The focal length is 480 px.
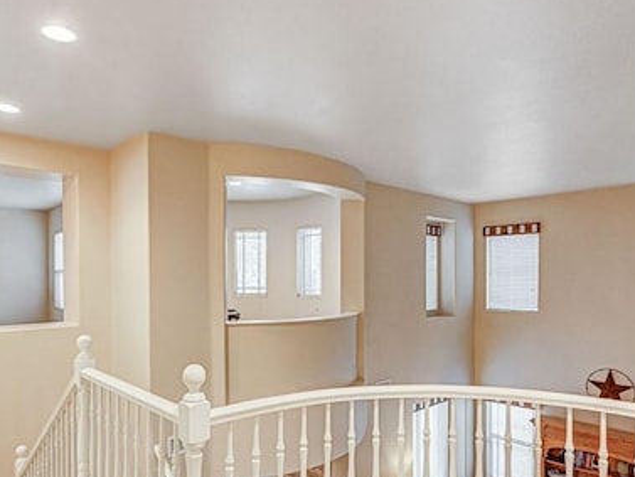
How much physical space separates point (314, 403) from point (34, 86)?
8.29 feet

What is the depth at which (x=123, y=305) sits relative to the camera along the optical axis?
403cm

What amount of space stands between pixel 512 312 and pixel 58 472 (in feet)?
20.7

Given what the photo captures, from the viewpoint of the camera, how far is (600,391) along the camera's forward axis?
5870 millimetres

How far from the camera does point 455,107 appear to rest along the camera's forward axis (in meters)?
3.42

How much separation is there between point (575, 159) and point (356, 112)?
8.59 feet

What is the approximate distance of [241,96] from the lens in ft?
10.3

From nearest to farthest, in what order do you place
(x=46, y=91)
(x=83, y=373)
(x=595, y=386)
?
(x=83, y=373)
(x=46, y=91)
(x=595, y=386)

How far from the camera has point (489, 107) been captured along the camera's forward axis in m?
3.42

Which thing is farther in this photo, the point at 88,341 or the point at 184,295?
the point at 184,295

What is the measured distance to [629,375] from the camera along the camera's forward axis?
599 centimetres

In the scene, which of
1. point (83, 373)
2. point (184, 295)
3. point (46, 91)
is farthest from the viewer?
point (184, 295)

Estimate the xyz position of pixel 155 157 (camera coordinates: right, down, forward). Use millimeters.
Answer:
(-1284, -625, 3824)

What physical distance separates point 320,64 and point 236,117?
1004 mm

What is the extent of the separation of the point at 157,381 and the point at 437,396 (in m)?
2.39

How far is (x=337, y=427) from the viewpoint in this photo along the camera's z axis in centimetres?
465

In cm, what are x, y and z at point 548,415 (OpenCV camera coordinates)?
(289, 225, 606)

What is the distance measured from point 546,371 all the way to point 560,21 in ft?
18.2

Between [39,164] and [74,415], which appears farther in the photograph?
[39,164]

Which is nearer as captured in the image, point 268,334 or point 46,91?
point 46,91

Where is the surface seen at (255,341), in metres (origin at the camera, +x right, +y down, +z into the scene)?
(-0.56, 0.93, 4.22)

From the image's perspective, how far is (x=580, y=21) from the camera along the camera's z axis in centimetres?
234

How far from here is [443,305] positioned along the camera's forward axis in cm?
725
